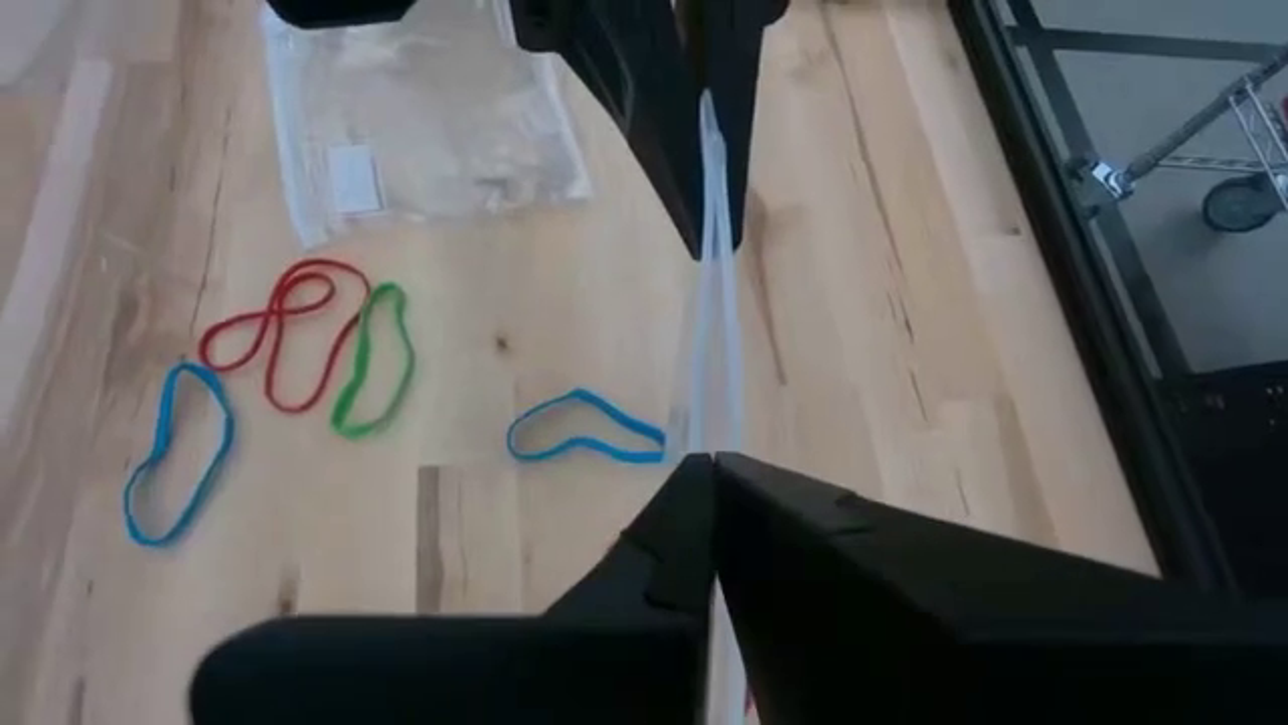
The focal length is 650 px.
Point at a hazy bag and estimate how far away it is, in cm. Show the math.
Location: (423, 123)
Edge pixels: (275, 130), (555, 79)
Size in the image = sqrt((555 - 275)^2 + (130 - 79)^2) = 285 px
Real size ≈ 15.5 cm
Distance from the camera = focal length * real size / size in the image = 650 * 15.5 / 285 = 35.4 cm
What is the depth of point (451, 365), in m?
0.309
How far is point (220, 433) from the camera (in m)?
0.281
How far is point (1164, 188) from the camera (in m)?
1.477
